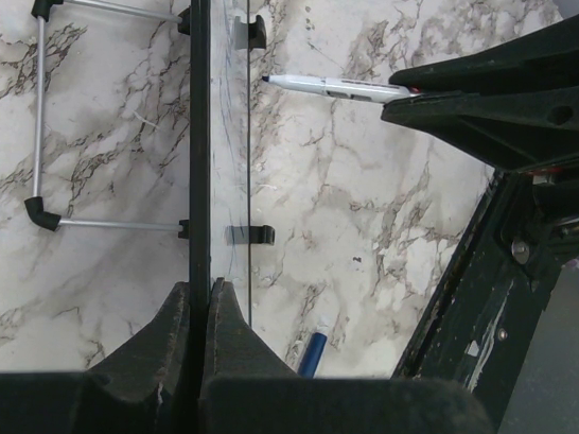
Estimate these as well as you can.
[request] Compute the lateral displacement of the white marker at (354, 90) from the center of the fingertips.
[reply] 3.0 inches right
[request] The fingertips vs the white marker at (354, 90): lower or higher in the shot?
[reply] lower
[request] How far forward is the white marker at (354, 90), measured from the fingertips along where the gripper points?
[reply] 5.0 inches
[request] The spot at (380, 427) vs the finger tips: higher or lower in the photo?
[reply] lower
